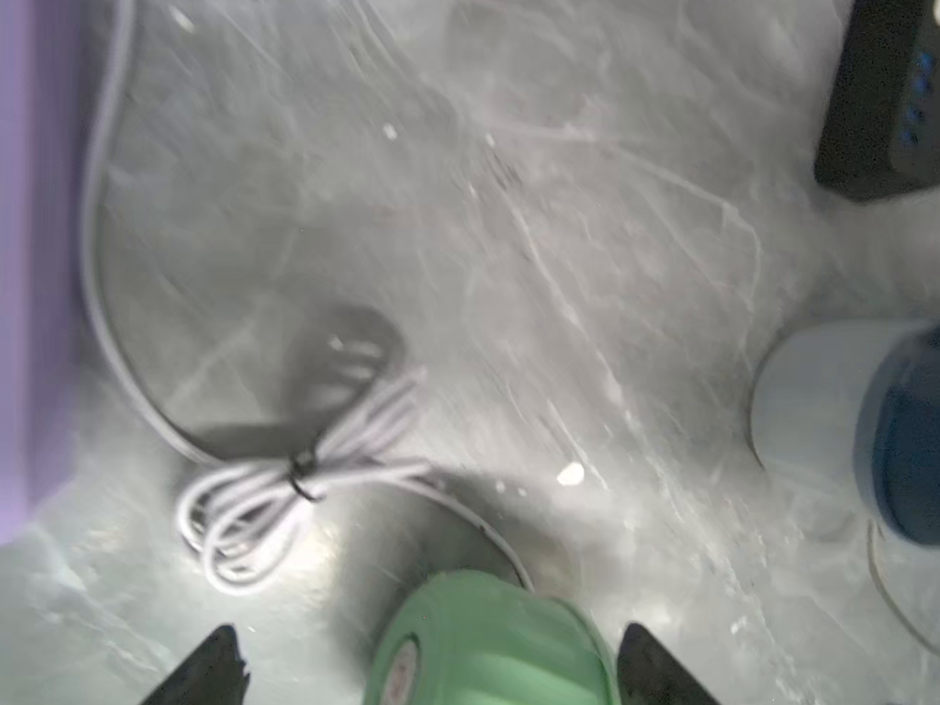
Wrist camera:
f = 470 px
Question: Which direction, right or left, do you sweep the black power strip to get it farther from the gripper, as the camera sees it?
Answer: right

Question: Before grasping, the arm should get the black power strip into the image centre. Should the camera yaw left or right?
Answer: right

